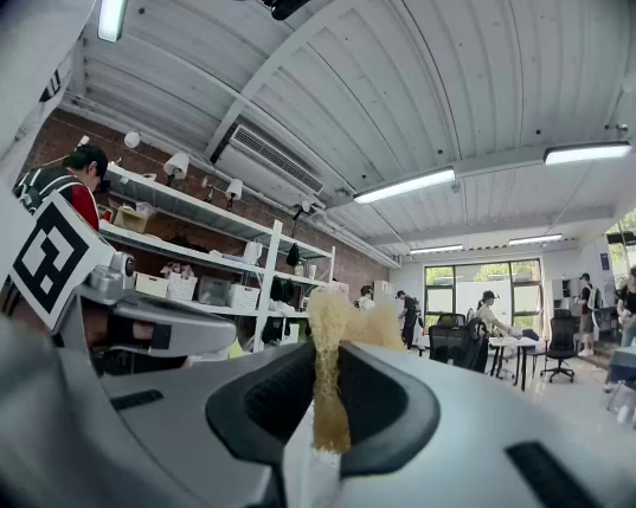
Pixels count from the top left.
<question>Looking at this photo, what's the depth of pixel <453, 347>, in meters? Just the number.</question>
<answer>1.44</answer>
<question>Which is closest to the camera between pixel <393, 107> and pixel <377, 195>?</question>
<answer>pixel <393, 107></answer>
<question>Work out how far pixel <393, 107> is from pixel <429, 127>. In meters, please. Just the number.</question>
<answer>0.44</answer>
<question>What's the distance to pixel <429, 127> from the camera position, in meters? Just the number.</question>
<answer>1.37</answer>
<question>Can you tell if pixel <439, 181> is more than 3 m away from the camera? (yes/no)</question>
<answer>no</answer>
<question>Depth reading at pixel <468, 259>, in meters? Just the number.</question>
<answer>4.06</answer>
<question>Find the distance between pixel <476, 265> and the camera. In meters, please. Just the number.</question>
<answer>3.90</answer>
